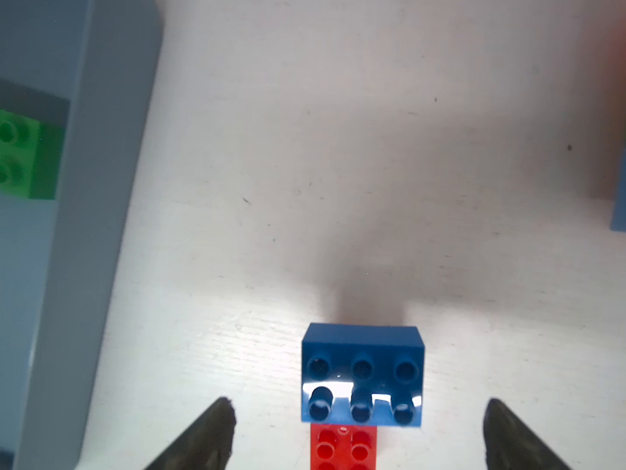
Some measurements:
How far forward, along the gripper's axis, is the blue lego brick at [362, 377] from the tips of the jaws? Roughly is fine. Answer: 17 mm
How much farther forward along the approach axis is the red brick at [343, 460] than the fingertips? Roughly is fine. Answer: 20 mm
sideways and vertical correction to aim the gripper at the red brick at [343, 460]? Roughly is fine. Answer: 5 mm left and 59 mm down
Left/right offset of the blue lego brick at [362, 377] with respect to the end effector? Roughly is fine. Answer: 3 mm right
